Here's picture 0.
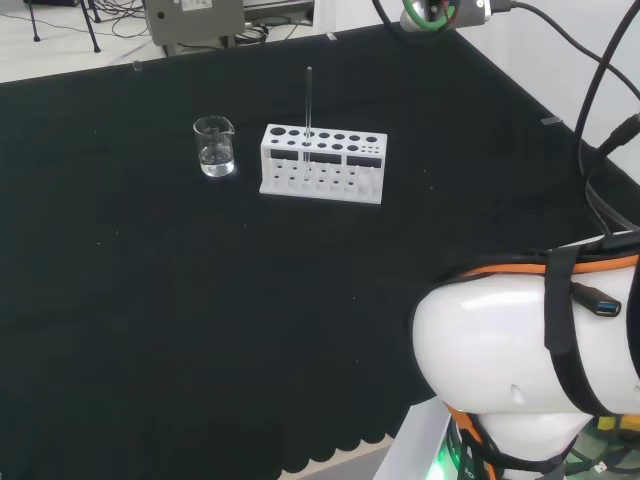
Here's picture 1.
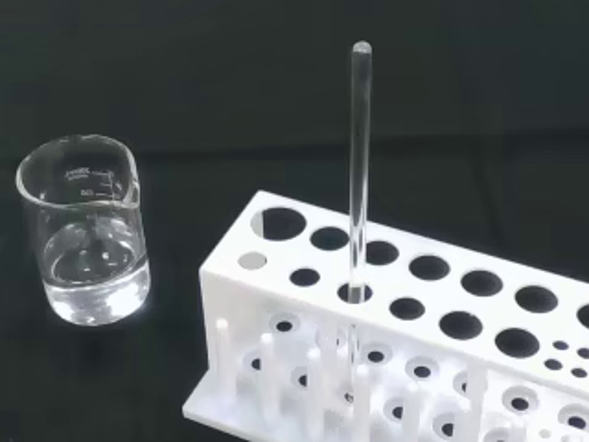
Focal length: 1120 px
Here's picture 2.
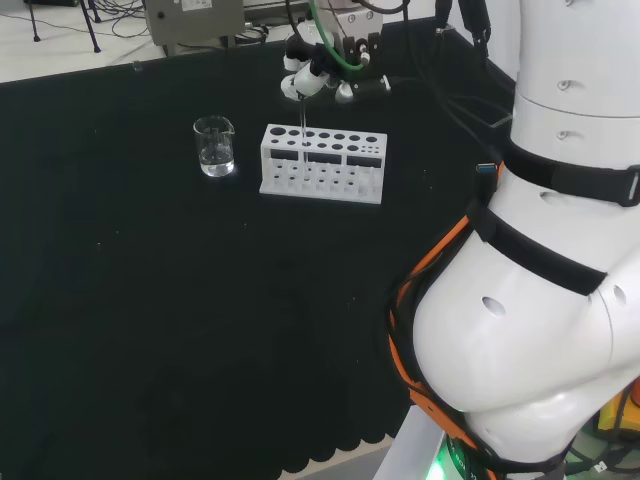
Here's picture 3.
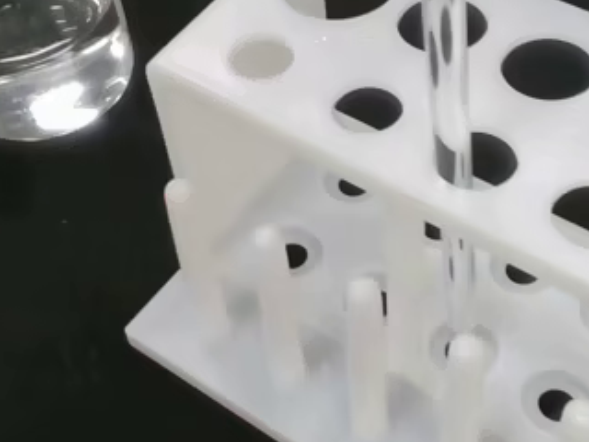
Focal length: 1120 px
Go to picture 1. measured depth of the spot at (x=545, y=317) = 55.9 cm
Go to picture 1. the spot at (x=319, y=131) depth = 82.4 cm
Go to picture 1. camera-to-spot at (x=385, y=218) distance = 75.0 cm
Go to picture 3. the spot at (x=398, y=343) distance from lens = 29.5 cm
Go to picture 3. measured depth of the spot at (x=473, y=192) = 23.8 cm
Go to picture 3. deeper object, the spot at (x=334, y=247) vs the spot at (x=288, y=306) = The spot at (x=334, y=247)
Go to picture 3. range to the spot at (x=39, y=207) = 36.0 cm
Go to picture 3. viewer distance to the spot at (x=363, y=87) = 26.0 cm
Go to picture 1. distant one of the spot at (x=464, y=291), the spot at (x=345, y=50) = The spot at (x=345, y=50)
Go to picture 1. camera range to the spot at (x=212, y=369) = 62.3 cm
